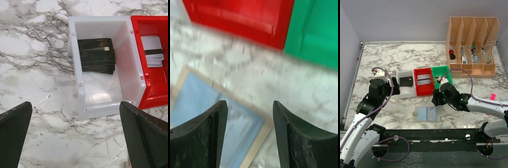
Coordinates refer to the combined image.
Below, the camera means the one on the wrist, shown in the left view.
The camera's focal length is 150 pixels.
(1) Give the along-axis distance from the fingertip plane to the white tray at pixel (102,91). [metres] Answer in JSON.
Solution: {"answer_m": 0.121}
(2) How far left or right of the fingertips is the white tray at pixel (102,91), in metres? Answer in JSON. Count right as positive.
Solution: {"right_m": 0.048}
